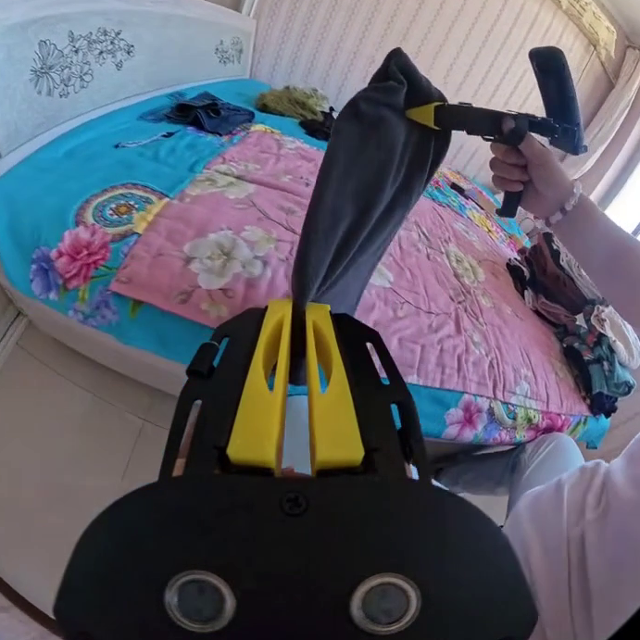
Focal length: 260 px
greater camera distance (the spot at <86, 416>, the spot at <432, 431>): The spot at <86, 416>
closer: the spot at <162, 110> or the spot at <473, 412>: The spot at <473, 412>
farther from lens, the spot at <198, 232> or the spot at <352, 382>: The spot at <198, 232>
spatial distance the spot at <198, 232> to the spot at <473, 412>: 595 mm
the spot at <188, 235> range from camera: 366 mm
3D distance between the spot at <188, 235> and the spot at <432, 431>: 535 mm
